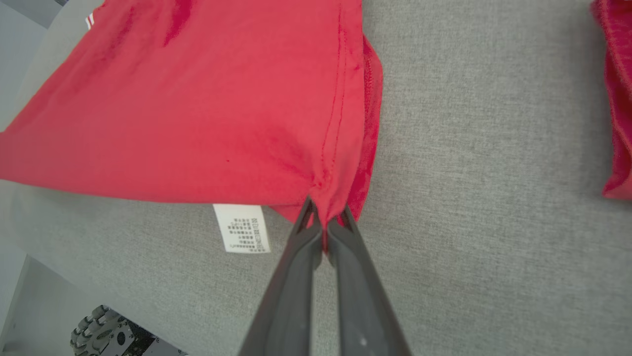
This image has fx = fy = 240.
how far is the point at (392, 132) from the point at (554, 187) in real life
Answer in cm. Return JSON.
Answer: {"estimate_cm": 9.3}
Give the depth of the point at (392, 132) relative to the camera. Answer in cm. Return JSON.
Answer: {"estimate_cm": 16.1}
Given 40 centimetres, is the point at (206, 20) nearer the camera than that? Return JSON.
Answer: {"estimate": true}
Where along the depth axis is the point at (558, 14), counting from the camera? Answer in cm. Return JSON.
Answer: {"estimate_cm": 14.7}
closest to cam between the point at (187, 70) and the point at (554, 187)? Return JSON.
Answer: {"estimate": "point at (554, 187)"}
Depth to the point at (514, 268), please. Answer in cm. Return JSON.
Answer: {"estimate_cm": 12.8}
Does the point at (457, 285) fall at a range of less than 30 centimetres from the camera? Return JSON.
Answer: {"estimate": true}
